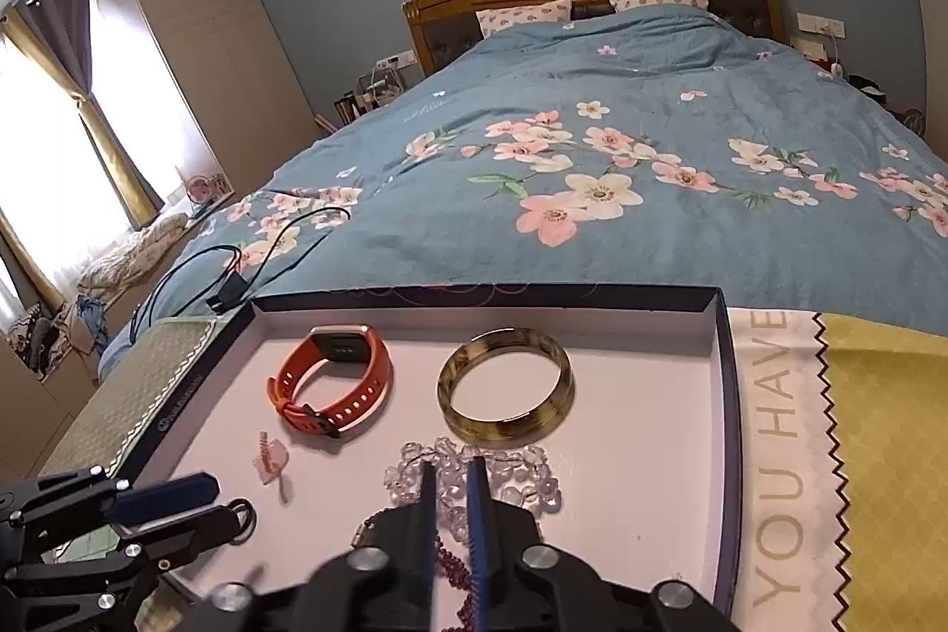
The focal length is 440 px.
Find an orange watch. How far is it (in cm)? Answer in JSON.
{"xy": [340, 344], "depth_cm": 23.8}
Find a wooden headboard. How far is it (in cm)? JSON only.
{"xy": [447, 11], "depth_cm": 163.0}
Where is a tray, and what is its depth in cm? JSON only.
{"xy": [646, 447], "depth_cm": 15.9}
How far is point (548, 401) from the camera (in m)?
0.178
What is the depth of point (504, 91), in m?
0.802
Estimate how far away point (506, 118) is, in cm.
65.2
